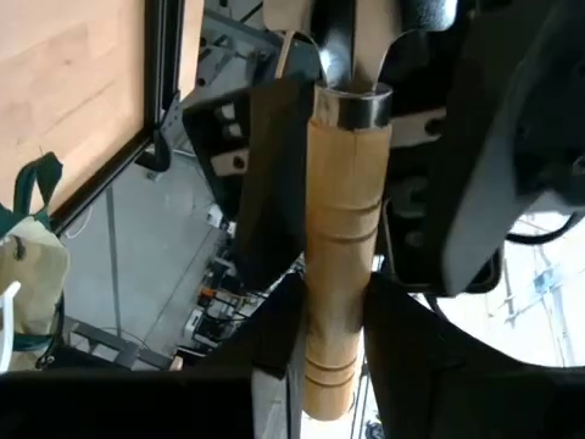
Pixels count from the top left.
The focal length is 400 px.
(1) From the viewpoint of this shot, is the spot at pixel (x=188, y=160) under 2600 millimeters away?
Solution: No.
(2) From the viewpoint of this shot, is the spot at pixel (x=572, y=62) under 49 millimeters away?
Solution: No.
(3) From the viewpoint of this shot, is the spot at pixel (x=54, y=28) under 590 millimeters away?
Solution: Yes.
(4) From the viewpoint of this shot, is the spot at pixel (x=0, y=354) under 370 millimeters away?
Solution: Yes.
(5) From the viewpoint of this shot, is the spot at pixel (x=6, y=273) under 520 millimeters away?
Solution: Yes.
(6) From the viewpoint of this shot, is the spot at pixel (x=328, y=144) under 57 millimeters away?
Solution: No.
